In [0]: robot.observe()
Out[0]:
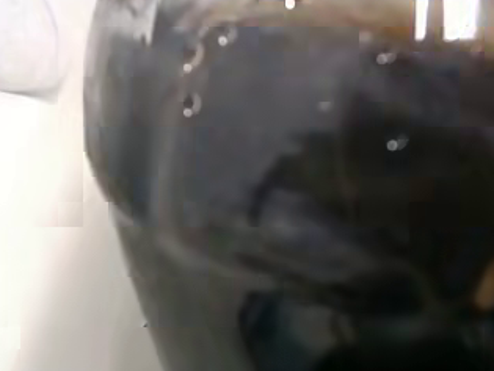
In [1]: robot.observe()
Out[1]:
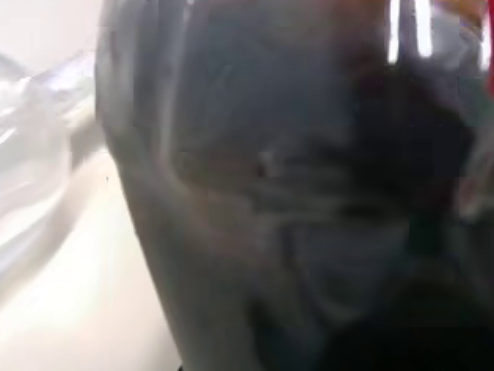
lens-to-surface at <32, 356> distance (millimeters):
175
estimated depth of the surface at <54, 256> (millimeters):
206
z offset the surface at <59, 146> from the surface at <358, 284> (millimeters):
124
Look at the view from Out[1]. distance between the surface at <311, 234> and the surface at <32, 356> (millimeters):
124
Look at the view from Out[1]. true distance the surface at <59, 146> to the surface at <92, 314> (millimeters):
53
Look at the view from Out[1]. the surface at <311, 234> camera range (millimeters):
79
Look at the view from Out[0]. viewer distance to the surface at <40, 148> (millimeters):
246
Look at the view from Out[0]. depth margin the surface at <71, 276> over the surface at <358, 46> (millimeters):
96
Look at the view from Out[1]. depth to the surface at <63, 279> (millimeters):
198
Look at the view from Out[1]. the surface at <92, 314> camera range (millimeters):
187
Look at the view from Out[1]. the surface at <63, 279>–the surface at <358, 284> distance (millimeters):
142
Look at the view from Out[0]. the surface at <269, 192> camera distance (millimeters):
90
